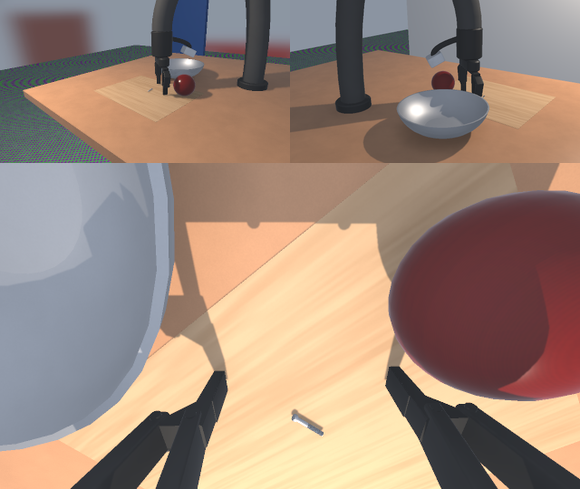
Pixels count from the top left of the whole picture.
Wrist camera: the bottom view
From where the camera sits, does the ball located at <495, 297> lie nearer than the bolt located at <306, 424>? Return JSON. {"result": true}
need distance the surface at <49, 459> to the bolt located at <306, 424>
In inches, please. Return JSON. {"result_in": 8}
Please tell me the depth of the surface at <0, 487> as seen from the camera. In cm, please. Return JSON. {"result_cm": 19}
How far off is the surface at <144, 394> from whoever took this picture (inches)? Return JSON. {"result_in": 6}
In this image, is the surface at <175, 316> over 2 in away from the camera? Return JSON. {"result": true}
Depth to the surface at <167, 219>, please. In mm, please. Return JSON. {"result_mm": 52}
